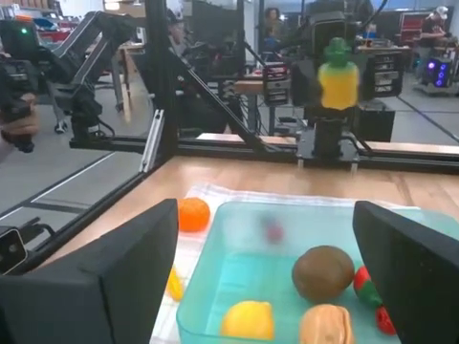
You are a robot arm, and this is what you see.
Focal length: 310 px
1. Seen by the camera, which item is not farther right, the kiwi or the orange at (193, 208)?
the orange
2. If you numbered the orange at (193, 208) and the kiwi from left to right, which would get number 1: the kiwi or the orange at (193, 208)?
the orange
